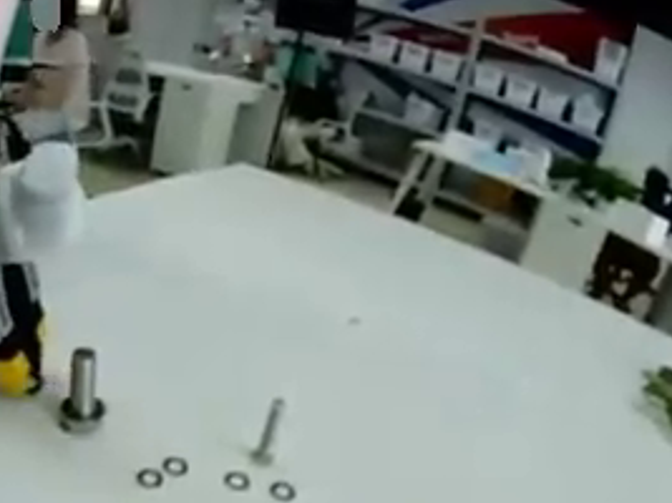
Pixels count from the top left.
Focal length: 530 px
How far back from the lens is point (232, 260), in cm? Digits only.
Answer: 75
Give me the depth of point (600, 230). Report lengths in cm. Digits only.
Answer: 273
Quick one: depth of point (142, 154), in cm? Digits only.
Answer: 375
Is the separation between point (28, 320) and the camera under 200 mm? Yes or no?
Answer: no
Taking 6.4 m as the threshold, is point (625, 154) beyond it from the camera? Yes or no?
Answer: no
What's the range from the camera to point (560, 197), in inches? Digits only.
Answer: 115
